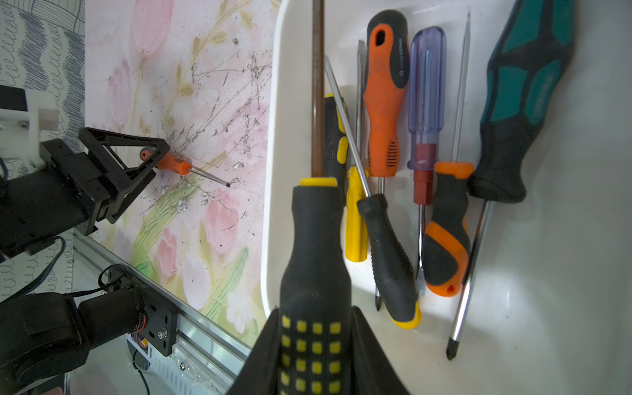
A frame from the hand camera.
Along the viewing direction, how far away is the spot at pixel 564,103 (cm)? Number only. 11.6
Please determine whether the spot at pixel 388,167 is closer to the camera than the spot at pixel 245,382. no
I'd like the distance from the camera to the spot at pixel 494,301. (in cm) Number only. 14.4
